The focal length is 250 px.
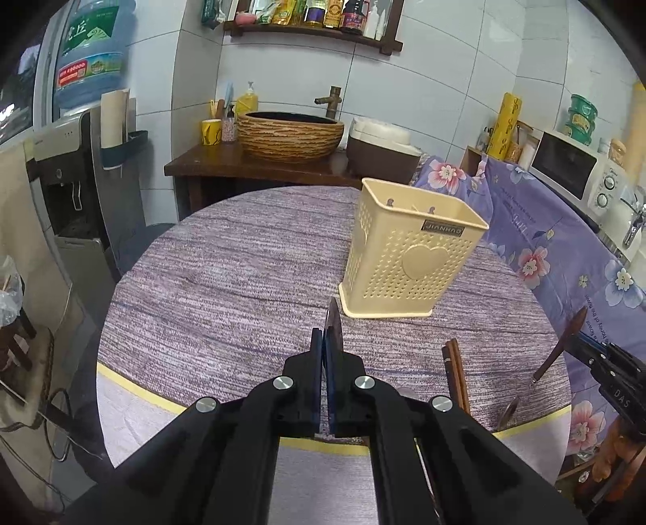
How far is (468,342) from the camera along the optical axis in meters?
0.299

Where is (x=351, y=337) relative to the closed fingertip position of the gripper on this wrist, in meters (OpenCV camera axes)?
(0.033, 0.043, 0.150)

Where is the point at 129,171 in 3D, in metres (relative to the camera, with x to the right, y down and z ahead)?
(-0.683, -0.352, 0.617)

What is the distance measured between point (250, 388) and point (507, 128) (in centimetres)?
131.7

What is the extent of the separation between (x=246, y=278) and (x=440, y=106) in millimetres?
1215

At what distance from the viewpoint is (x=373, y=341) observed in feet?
0.910

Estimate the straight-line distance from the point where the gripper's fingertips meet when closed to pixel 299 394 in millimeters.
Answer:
55

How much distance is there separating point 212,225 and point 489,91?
1431 mm

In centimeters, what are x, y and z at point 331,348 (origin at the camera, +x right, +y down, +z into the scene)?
(0.3, 3.3, 10.1)

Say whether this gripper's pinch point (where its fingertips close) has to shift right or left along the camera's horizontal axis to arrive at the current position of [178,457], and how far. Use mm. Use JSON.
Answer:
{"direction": "left", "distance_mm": 38}

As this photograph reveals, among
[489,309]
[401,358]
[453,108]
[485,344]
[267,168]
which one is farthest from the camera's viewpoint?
[453,108]

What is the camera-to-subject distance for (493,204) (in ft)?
2.819

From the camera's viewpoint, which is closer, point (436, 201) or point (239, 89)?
point (436, 201)

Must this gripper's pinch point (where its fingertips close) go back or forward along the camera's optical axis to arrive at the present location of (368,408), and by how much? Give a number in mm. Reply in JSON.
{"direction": "back", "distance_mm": 60}

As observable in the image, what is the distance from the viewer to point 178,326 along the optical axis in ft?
0.792

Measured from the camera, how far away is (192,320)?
254mm

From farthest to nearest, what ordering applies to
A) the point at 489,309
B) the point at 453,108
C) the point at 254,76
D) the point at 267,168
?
1. the point at 453,108
2. the point at 254,76
3. the point at 267,168
4. the point at 489,309

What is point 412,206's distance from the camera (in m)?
0.279

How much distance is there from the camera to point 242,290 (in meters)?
0.310

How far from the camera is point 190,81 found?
0.601m

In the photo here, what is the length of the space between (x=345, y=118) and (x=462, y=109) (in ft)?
2.028

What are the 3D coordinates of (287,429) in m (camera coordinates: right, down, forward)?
(-0.011, 0.050, 0.066)

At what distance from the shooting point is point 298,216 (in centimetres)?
47.2

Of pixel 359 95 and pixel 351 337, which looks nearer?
pixel 351 337

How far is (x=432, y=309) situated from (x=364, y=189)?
209 millimetres

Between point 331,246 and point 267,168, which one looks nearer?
point 331,246

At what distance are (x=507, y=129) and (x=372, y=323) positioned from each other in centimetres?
115.9
